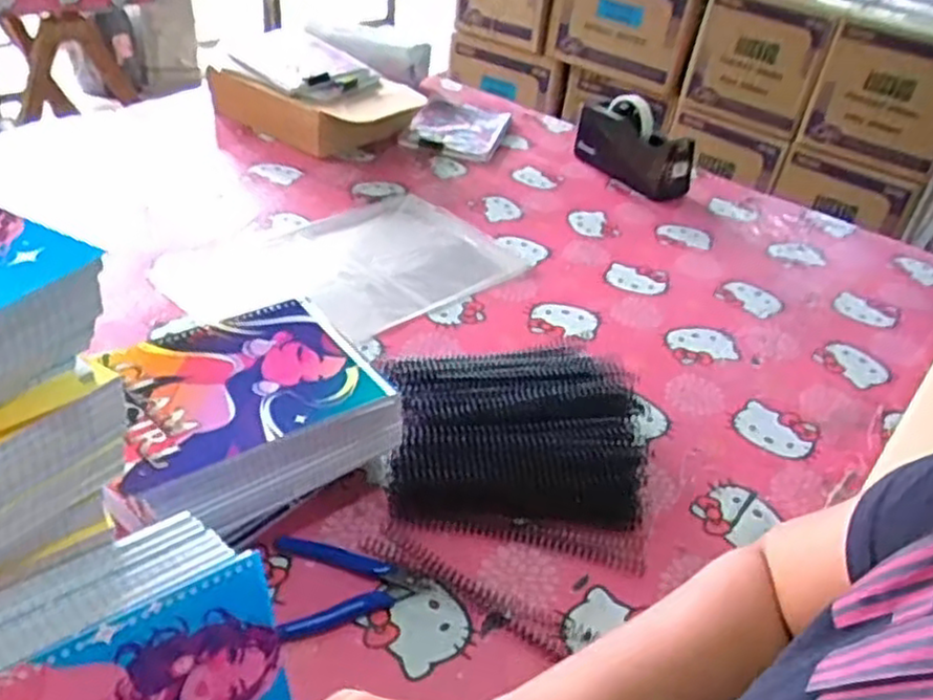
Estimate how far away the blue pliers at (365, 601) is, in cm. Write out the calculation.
Edge pixels: (274, 543), (430, 586)
True size across the view: about 12.2 cm
Size in pixels = sqrt((430 - 274)^2 + (586 - 543)^2) = 162 px
Focal length: about 780 px
Distance from the camera = focal length * true size / size in pixels = 780 * 12.2 / 162 = 58.7 cm
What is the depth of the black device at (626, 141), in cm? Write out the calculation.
Edge pixels: (580, 110), (692, 174)
True size across the view: about 20.6 cm
Size in pixels = sqrt((692 - 580)^2 + (174 - 110)^2) = 129 px
Distance from the camera = focal length * true size / size in pixels = 780 * 20.6 / 129 = 124.6 cm
